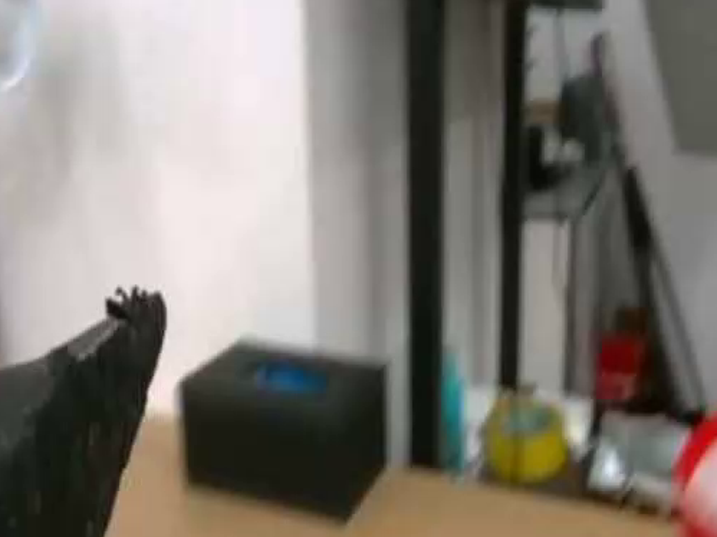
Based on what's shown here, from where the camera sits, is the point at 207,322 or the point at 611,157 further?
the point at 611,157

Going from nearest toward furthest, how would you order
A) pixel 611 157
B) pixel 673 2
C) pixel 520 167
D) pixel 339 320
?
pixel 339 320
pixel 520 167
pixel 673 2
pixel 611 157

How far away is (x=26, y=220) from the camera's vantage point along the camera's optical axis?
100.0 centimetres

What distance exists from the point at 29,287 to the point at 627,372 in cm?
211.5

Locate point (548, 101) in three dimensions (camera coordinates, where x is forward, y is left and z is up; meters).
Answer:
(2.451, -0.665, 0.437)

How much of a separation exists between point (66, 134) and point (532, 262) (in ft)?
3.868

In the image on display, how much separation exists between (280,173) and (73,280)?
1.153ft

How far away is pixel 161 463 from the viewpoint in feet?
2.753

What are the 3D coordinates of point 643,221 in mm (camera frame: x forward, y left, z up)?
(2498, -1031, 126)

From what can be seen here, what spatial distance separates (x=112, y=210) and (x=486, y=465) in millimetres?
597

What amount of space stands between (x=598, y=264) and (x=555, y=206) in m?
0.875

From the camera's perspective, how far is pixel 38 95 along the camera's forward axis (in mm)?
955

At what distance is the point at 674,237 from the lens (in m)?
2.715

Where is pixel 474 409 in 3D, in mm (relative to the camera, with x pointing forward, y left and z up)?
(1208, -203, -186)

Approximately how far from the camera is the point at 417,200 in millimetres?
896

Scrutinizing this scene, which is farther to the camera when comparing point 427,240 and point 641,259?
point 641,259

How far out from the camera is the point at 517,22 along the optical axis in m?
1.318

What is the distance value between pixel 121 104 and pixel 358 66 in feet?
0.977

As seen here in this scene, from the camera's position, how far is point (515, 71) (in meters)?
1.333

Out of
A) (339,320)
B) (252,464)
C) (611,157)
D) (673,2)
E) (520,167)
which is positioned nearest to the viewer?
(252,464)

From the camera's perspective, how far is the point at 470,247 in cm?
140.9

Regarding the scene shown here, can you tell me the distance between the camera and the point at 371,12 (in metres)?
0.917

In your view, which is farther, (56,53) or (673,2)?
(673,2)
